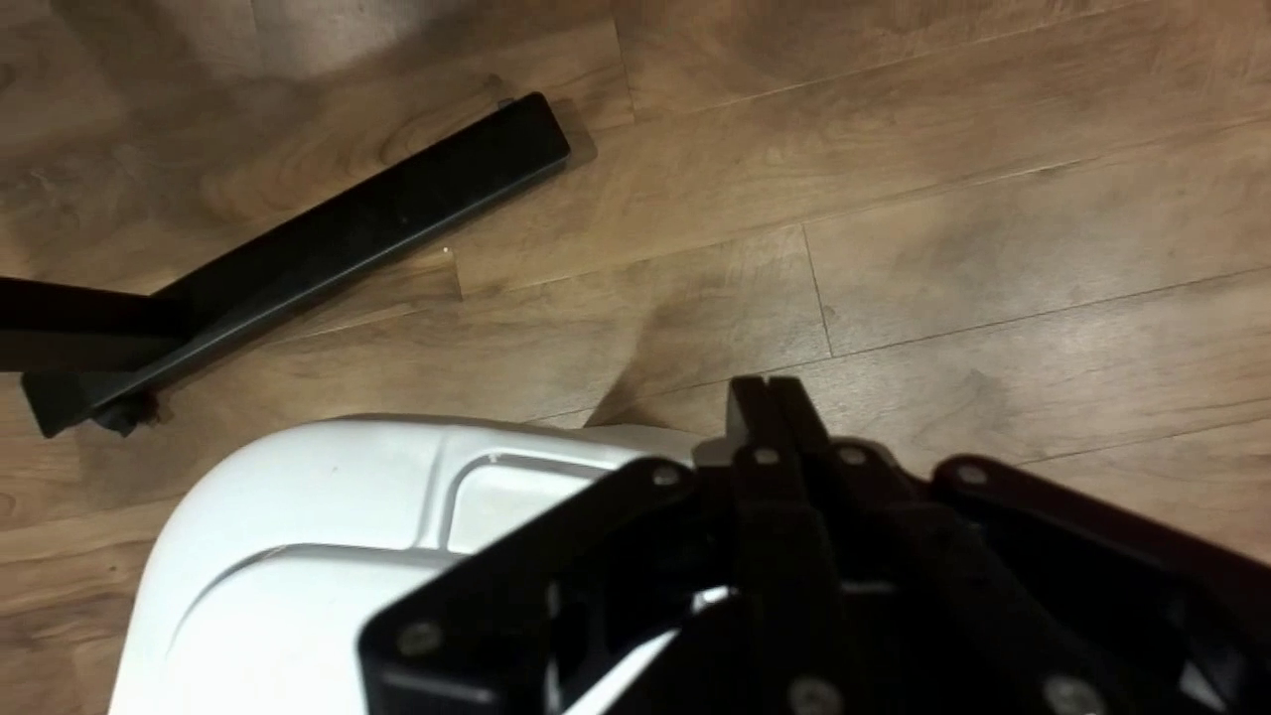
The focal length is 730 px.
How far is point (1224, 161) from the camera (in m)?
0.766
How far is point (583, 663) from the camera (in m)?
0.102
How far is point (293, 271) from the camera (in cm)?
78.0
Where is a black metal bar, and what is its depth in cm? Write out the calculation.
Location: (390, 214)
Endpoints: (33, 409), (555, 121)
Span in pixels = √((555 − 33)² + (409 − 121)²) = 596 px
True span ≈ 66.4 cm
Depth = focal length × true span / span in pixels = 730 × 66.4 / 596 = 81.3 cm
